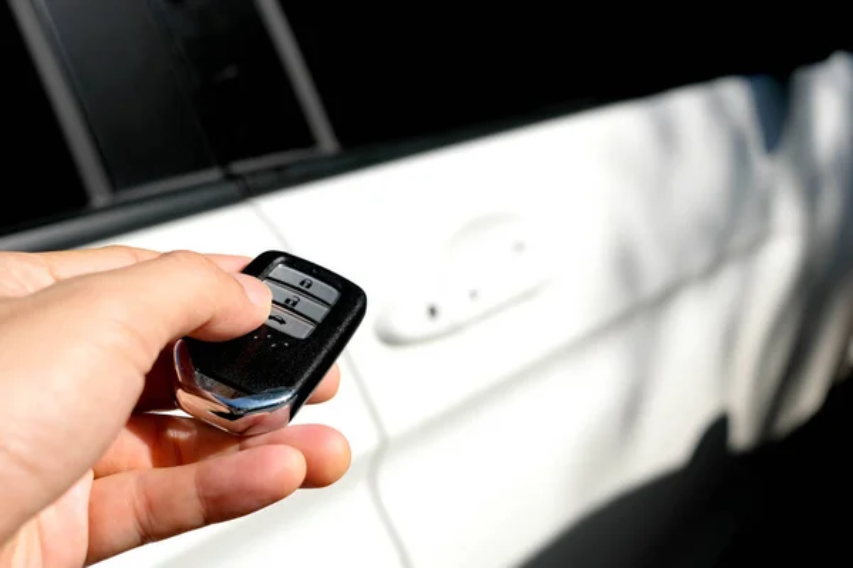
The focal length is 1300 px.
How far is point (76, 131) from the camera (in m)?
0.466
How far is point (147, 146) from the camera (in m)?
0.484
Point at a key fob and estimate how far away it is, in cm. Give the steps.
Position in the image: (270, 350)
Endpoints: (198, 418), (344, 279)
Size in the image = √((344 - 198)² + (418 - 279)²) = 202 px
Actual size ≈ 6.7 cm
Depth = focal length × actual size / size in the image = 1300 × 6.7 / 202 = 43.1 cm
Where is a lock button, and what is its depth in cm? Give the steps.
Position in the image: (304, 283)
Endpoints: (273, 269), (337, 297)
Size in the image = √((337 - 273)² + (297 - 269)²) = 70 px
Actual size ≈ 2.4 cm
Depth = focal length × actual size / size in the image = 1300 × 2.4 / 70 = 44.6 cm
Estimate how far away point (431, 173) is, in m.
0.522
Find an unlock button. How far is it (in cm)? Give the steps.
Position in the image: (296, 301)
Endpoints: (265, 283), (324, 315)
Size in the image = √((324 - 265)² + (315 - 283)²) = 67 px
Actual size ≈ 2.3 cm
Depth = focal length × actual size / size in the image = 1300 × 2.3 / 67 = 44.6 cm
